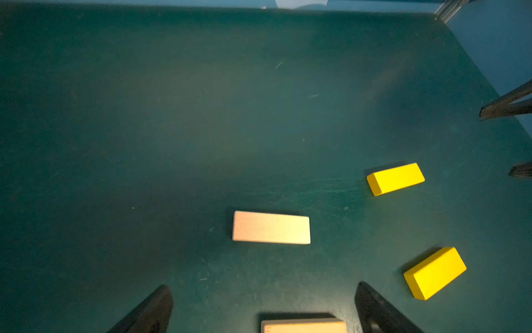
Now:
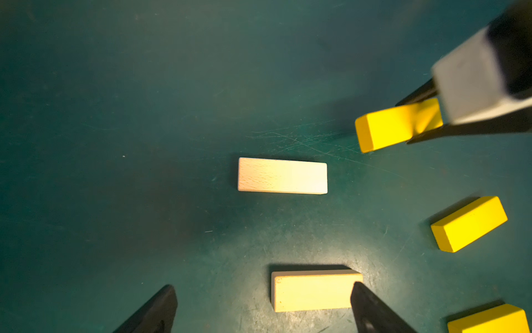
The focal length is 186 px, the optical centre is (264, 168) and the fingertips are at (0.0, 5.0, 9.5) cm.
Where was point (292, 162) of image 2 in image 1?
[280, 215]
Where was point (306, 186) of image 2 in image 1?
[292, 237]
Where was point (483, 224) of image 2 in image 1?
[446, 273]
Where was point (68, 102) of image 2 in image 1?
[91, 161]
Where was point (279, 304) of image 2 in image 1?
out of view
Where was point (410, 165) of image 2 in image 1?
[379, 219]
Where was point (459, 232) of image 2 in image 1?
[427, 280]
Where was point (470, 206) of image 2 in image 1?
[433, 256]
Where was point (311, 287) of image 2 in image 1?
out of view
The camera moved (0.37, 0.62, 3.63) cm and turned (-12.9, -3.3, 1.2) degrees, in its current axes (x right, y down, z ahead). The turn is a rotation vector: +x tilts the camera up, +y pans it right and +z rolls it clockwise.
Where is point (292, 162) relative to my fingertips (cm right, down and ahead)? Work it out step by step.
In image 1: (280, 215)
Lens distortion: small, but non-square pixels can throw off triangulation
Depth ≈ 17.2 cm
Right of the camera = (x − centre x) × depth / focal length = (292 − 264) × 17.2 / 186 = 2.6 cm
Down from the camera = (y − centre y) × depth / focal length = (162 − 168) × 17.2 / 186 = -0.6 cm
From the fingertips = (right, down, depth) − fingertips = (2.6, -0.6, 17.2) − (0.0, 5.0, 9.5) = (2.6, -5.6, 7.7) cm
Would the fingertips close on that exact spot? no
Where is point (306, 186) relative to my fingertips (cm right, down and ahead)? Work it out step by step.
In image 1: (292, 237)
Lens distortion: small
Without the rotation = (292, 237) rotated by (12.9, 3.3, -1.2) degrees = (302, 192)
Disparity in y = 192 − 186 = 6 px, too small to triangulate
Depth ≈ 17.3 cm
Right of the camera ≈ 3.9 cm
Down from the camera ≈ 1.5 cm
From the fingertips = (right, down, depth) − fingertips = (3.9, 1.5, 17.3) − (0.0, 5.0, 9.5) = (3.9, -3.5, 7.8) cm
Would the fingertips close on that exact spot? no
